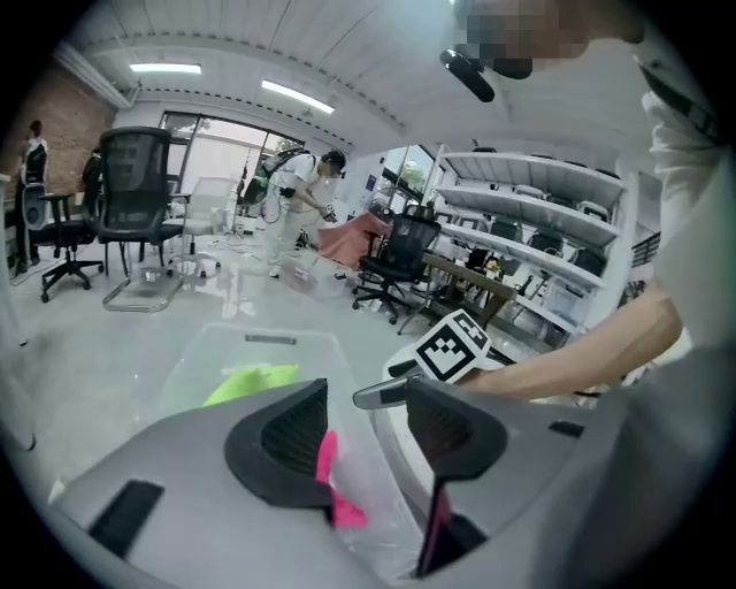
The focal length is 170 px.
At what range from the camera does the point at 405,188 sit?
5960 mm

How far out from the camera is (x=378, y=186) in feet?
16.694

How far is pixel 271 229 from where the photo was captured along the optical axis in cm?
159.2

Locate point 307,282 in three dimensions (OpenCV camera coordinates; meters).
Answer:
(-0.524, -0.089, 1.485)

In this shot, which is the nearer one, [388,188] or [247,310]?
[247,310]

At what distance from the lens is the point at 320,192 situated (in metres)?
3.764

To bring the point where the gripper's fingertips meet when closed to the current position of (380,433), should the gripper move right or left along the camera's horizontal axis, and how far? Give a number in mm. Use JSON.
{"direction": "right", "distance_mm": 34}

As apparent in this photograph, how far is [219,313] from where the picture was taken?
2.957 ft

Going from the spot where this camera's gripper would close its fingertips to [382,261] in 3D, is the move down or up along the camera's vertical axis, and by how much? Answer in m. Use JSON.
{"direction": "up", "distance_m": 0.359}

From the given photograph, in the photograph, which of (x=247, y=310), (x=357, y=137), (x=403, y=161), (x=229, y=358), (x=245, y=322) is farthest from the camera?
(x=403, y=161)

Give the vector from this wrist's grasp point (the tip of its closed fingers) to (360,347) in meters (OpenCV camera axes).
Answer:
(-0.050, 0.299, 0.960)

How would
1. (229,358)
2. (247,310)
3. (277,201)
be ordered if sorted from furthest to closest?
(277,201), (247,310), (229,358)

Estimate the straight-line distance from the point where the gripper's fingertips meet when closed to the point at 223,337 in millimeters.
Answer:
568

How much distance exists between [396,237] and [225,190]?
1824 millimetres

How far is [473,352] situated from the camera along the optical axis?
17.1cm

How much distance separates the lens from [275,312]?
114.4 centimetres

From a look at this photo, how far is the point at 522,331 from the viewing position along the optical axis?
1.560 m

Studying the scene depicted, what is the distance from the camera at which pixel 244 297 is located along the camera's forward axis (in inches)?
46.03

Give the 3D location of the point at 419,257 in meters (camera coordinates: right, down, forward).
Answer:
(0.539, -0.368, 1.738)

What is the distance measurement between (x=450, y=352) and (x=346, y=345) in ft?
3.060

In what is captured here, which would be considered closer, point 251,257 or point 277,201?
point 277,201

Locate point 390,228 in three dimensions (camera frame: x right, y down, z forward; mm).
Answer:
(262, -723, 1876)

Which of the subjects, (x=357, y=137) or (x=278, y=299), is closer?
(x=278, y=299)

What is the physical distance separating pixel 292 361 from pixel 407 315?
4.608ft

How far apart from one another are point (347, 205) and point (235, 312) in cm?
450.2

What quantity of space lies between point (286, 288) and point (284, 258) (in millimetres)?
287

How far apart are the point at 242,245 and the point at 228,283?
1.674 m
